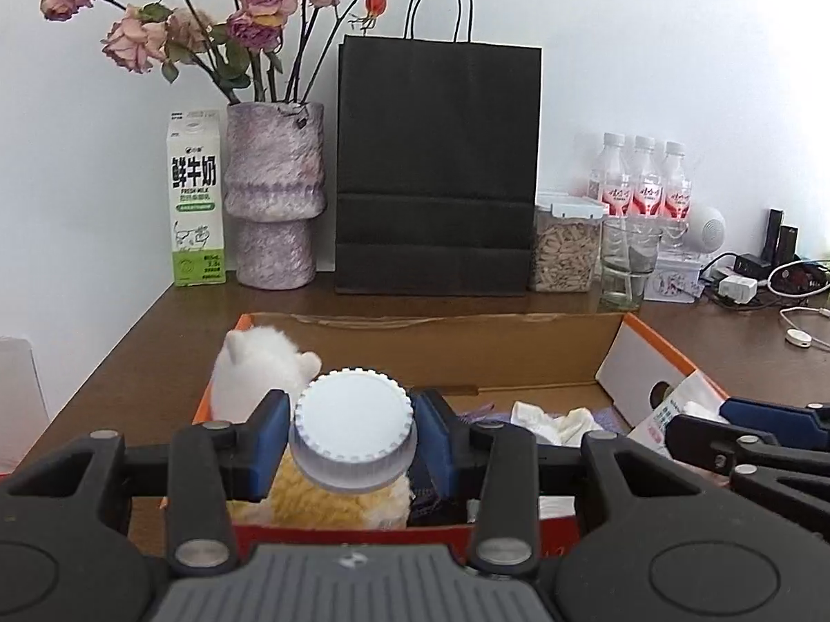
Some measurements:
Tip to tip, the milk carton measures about 9.3 in.
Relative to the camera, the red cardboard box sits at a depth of 13.6 in.
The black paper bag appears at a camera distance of 24.8 in.
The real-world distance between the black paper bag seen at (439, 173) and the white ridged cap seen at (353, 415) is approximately 20.7 in.
